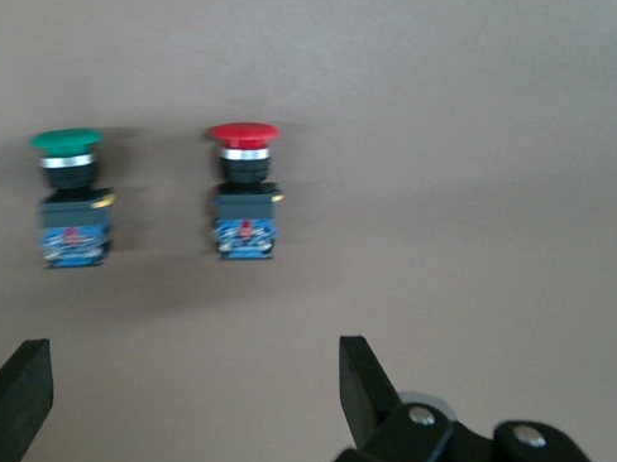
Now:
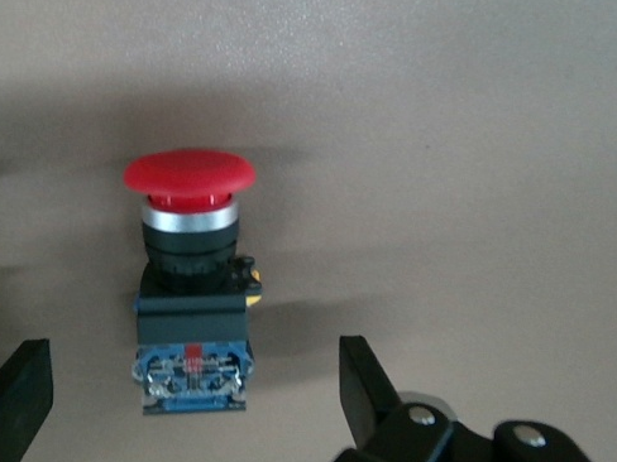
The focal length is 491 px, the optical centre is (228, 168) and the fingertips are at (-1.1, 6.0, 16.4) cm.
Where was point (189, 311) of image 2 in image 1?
[244, 202]
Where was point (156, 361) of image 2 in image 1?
[226, 229]
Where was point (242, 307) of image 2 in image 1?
[271, 201]
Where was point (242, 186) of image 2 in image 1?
[270, 137]
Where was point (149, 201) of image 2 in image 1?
[222, 144]
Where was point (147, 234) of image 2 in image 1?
[221, 161]
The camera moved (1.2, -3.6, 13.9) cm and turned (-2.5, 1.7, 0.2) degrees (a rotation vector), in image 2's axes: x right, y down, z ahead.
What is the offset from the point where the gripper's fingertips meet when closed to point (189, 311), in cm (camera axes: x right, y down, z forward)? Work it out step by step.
In image 1: (244, 202)
Lens distortion: small
With the camera's turn undone = (244, 202) rotated by (2.5, -1.7, -0.2) degrees = (229, 180)
Shift in y = 180 − 311 = -131 px
Pixels from centre = 180 − 168 = 12 px
Depth = (focal length × move down − pixels from centre × move ahead) / shift = (491 × (-3.6) − 12 × 13.9) / (-131) = (-1767.6 − 166.8) / (-131) = -1934.4 / (-131) = 14.8 cm
Right of the camera = (x − centre x) × depth / focal length = (189 − 228) × 14.8 / 491 = -1.2 cm
Down from the camera = (y − centre y) × depth / focal length = (311 − 168) × 14.8 / 491 = 4.3 cm
Offset = (right, down, depth) − fingertips = (-1.2, 4.3, 14.8) − (-1.1, 6.0, 16.4) = (-0.1, -1.7, -1.6) cm
Between the fingers? no
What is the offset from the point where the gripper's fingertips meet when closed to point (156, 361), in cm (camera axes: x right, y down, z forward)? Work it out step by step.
In image 1: (226, 229)
Lens distortion: small
With the camera's turn undone = (226, 229) rotated by (2.5, -1.7, -0.2) degrees = (212, 207)
Shift in y = 207 − 361 = -154 px
Pixels from centre = 207 − 168 = 39 px
Depth = (focal length × move down − pixels from centre × move ahead) / shift = (491 × (-3.6) − 39 × 13.9) / (-154) = (-1767.6 − 542.1) / (-154) = -2309.7 / (-154) = 15.0 cm
Right of the camera = (x − centre x) × depth / focal length = (156 − 228) × 15.0 / 491 = -2.2 cm
Down from the camera = (y − centre y) × depth / focal length = (361 − 168) × 15.0 / 491 = 5.9 cm
Offset = (right, down, depth) − fingertips = (-2.2, 5.9, 15.0) − (-1.1, 6.0, 16.4) = (-1.1, -0.1, -1.4) cm
Between the fingers? yes
